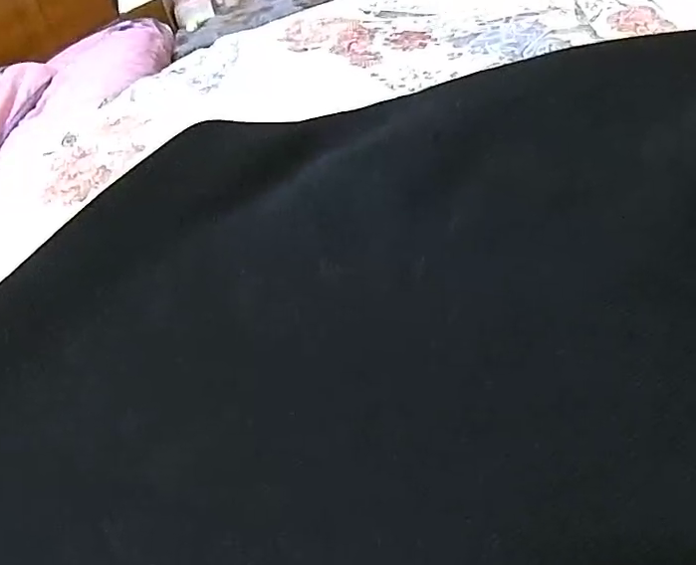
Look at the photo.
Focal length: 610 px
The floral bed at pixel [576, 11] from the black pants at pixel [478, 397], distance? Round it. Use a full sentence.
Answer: The estimated distance from the black pants at pixel [478, 397] to the floral bed at pixel [576, 11] is 29 centimetres.
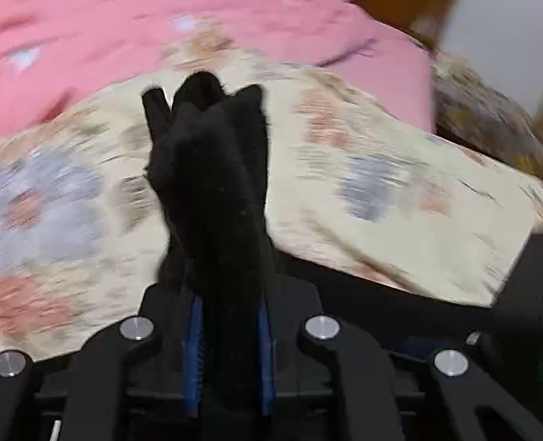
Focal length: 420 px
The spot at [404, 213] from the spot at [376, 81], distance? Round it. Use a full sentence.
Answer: The estimated distance from the spot at [376, 81] to the spot at [404, 213] is 67 centimetres.
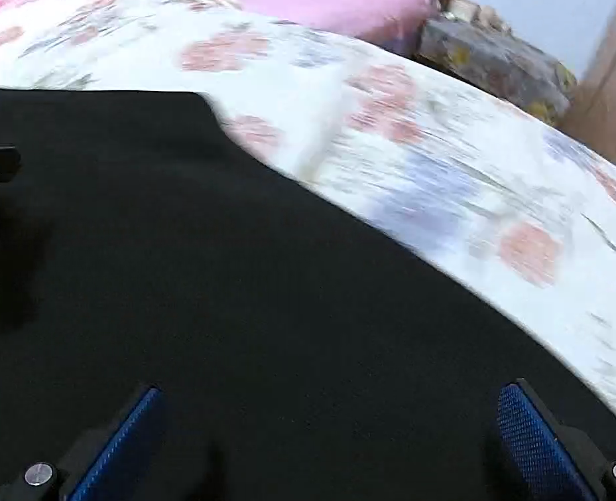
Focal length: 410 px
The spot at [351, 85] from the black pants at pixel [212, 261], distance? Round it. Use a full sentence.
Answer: The estimated distance from the black pants at pixel [212, 261] to the spot at [351, 85] is 23 centimetres.
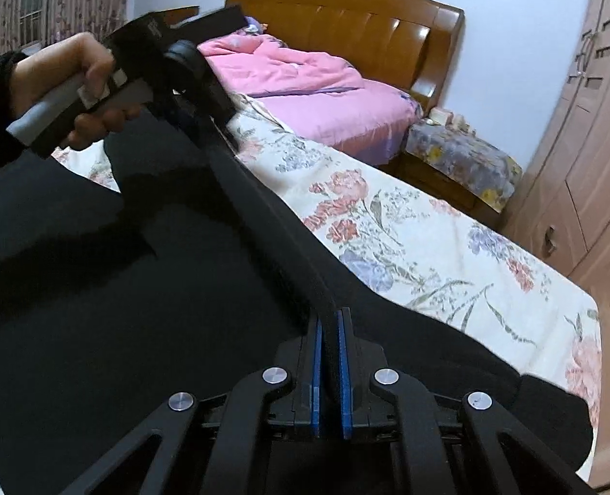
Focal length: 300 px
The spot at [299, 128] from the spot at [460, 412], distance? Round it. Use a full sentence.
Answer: The estimated distance from the spot at [460, 412] to the spot at [299, 128] is 78 centimetres.
